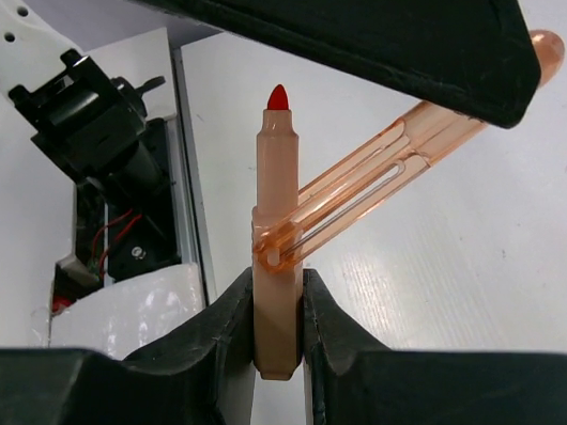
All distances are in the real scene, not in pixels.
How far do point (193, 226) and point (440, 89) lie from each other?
0.358 meters

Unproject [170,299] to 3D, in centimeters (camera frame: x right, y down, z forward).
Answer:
(-9.9, 7.7, 36.9)

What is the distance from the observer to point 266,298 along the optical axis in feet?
0.365

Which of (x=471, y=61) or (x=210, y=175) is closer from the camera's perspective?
(x=471, y=61)

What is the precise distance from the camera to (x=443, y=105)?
83 millimetres

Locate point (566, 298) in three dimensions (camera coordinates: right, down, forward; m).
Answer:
(0.211, 0.064, 0.301)

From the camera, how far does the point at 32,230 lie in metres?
0.463

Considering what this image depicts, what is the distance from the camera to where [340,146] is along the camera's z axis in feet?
1.414

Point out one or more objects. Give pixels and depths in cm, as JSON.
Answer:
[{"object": "pen", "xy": [275, 281], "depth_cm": 11.1}]

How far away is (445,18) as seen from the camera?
7.8 cm

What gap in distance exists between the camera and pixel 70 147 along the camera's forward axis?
32.7 cm

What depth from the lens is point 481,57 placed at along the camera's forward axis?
0.079 metres

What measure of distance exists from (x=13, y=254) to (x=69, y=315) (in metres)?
0.117

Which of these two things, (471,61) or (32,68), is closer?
(471,61)

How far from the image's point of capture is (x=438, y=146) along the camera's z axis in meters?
0.100

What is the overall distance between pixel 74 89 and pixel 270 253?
0.941 feet

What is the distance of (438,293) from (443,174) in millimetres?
119

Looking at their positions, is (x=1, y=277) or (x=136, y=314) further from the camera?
(x=1, y=277)
